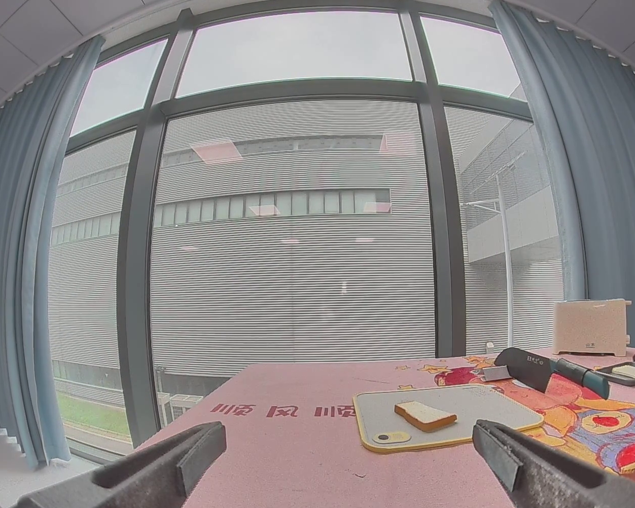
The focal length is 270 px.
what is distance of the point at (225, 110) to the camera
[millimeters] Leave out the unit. 1331
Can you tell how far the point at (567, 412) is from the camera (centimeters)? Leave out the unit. 24.2
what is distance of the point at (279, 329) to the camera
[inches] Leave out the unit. 43.9
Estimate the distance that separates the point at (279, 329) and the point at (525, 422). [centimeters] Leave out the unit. 98.0
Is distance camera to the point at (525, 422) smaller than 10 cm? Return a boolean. False
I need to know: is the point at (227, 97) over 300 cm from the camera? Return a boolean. False
